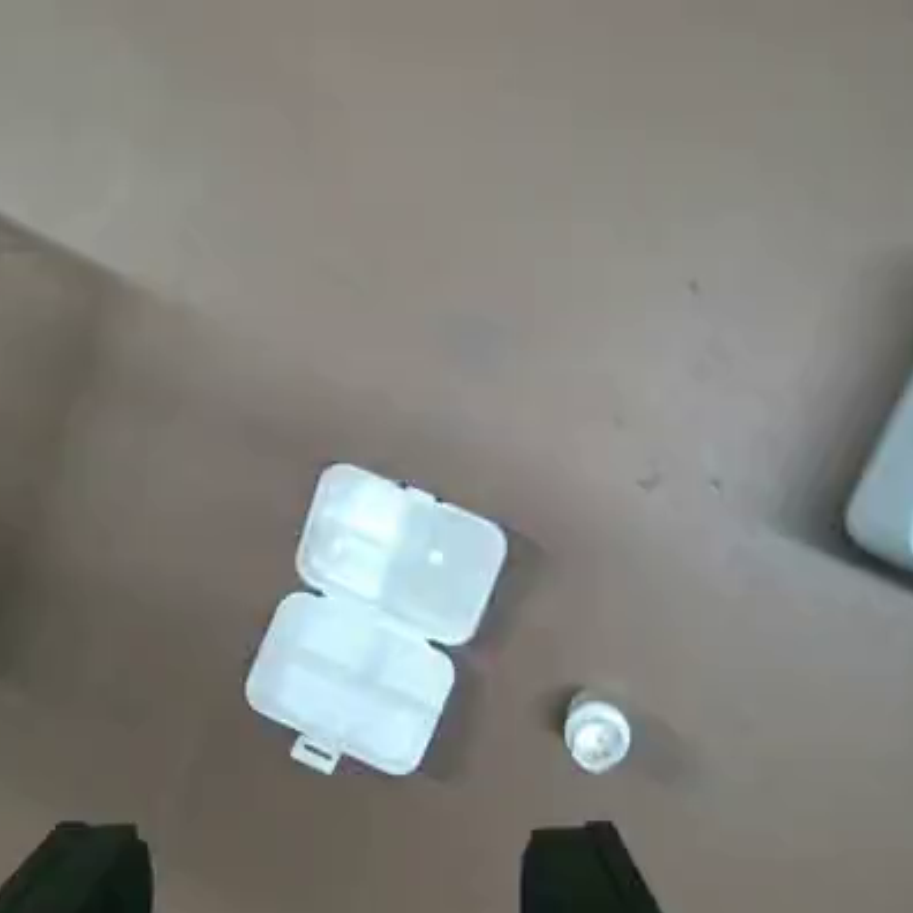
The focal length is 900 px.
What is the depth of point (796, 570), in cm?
47.0
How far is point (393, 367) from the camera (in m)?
0.50
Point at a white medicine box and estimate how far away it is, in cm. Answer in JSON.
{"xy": [400, 563], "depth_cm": 49.6}
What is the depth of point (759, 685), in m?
0.48
